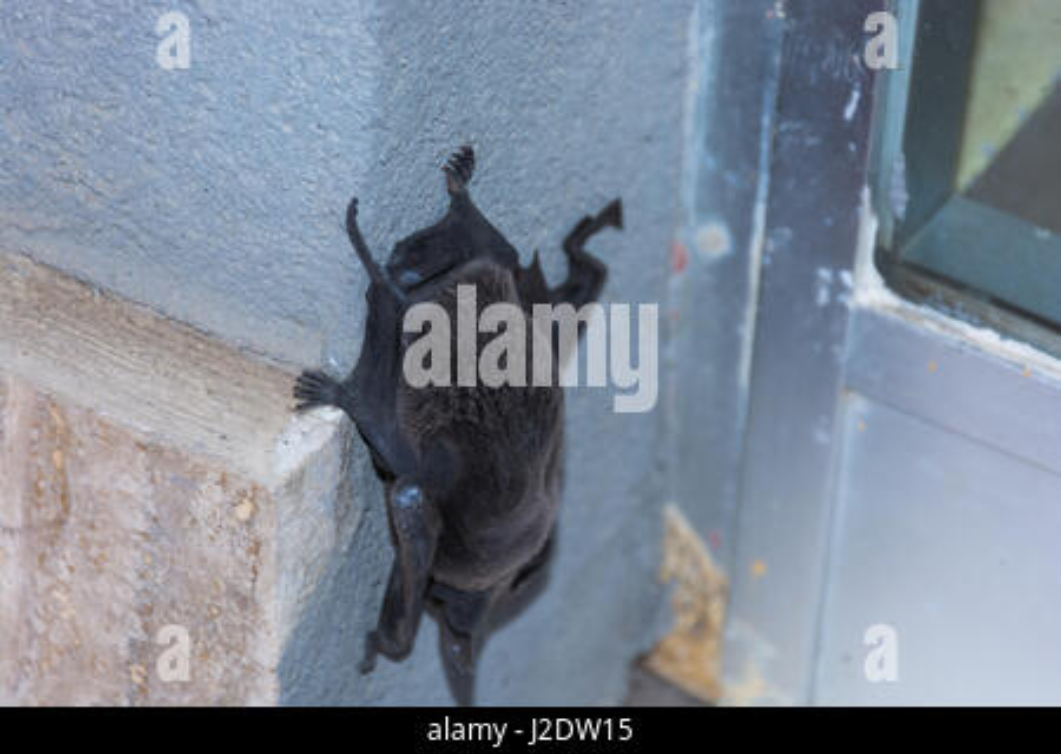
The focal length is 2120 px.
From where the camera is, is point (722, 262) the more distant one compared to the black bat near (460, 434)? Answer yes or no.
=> Yes
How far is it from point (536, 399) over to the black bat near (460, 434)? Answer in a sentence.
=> A string stretched from point (536, 399) to the black bat near (460, 434) would measure 1.8cm.
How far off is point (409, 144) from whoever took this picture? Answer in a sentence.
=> The camera sees point (409, 144) at a depth of 40.7cm.
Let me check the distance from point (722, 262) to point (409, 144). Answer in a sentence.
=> Taking depth into account, point (722, 262) and point (409, 144) are 12.1cm apart.
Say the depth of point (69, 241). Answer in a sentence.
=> The estimated depth of point (69, 241) from the camera is 44.9cm.
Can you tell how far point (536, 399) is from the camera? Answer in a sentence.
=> Looking through the camera, point (536, 399) is about 43.0cm away.
